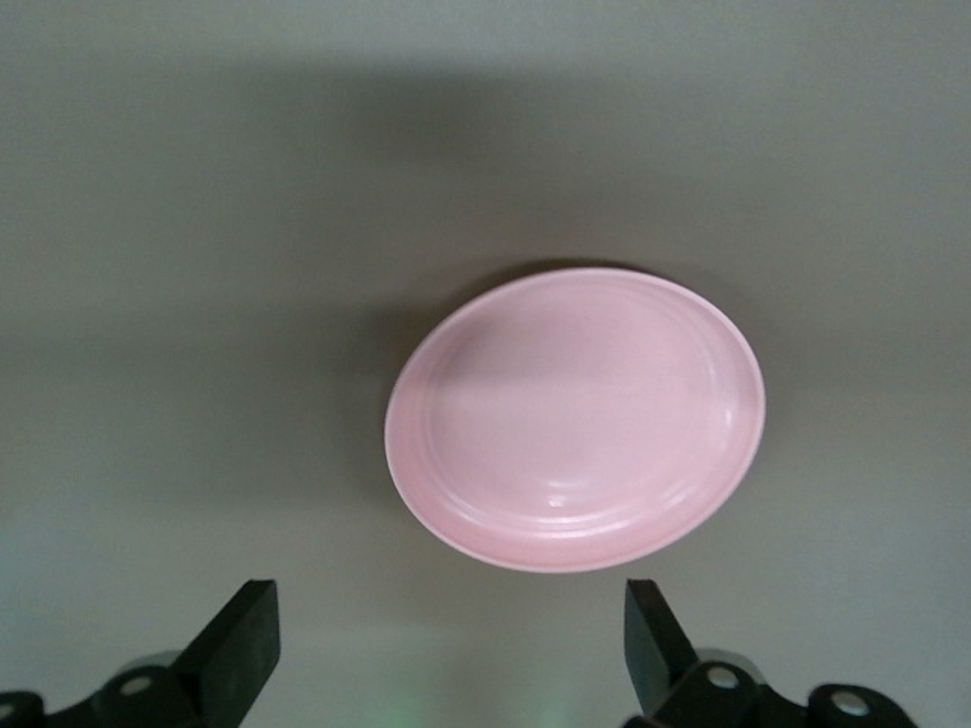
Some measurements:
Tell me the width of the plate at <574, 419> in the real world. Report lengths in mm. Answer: roughly 198 mm
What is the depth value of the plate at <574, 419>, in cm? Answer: Close to 33 cm.
